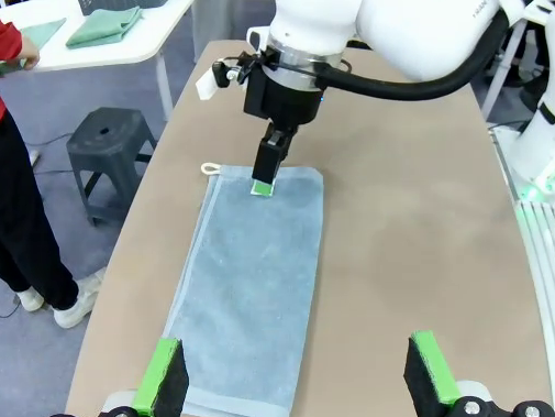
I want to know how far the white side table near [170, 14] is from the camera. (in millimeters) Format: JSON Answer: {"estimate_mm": 1010}
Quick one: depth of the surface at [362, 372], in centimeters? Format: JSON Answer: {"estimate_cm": 42.2}
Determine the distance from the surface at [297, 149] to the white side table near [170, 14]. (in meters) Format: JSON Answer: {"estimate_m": 0.668}
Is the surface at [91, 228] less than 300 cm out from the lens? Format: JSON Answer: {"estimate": true}
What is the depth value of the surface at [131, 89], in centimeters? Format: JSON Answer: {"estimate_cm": 227.4}
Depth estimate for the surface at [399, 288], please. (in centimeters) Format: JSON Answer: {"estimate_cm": 48.9}
